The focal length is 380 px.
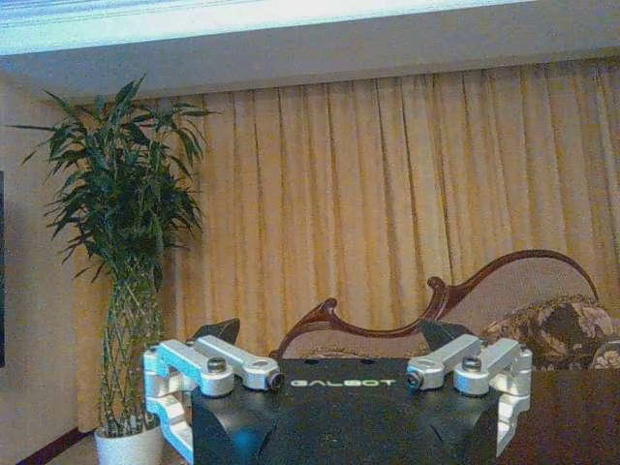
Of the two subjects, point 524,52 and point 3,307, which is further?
point 524,52

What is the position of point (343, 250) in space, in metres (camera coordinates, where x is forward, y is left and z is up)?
(2.560, -0.212, -0.086)

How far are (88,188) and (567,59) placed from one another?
3.01 meters

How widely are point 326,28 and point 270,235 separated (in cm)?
130.4

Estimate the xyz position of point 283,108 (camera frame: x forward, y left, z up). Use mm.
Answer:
(2674, 198, 903)

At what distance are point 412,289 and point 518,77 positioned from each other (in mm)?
1644

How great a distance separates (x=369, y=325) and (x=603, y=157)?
1912mm

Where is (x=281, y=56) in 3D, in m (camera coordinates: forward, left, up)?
(2.187, 0.174, 1.042)

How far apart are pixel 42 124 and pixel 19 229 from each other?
70.9 centimetres

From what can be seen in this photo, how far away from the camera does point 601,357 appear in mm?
1381

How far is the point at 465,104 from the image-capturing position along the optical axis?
103.16 inches

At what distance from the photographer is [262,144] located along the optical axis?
2.66m

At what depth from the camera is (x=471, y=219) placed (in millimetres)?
2555

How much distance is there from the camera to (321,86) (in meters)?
2.67

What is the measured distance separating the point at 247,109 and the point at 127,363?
5.878 feet

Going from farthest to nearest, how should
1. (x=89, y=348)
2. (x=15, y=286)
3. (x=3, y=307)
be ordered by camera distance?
1. (x=89, y=348)
2. (x=15, y=286)
3. (x=3, y=307)

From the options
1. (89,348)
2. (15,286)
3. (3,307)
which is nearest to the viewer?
(3,307)

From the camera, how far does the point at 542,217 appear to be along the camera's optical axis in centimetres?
251.8

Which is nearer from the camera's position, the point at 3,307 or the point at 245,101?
the point at 3,307

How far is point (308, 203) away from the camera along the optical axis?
8.528 ft

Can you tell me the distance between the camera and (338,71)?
95.43 inches

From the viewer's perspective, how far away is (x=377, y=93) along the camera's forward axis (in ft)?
8.63
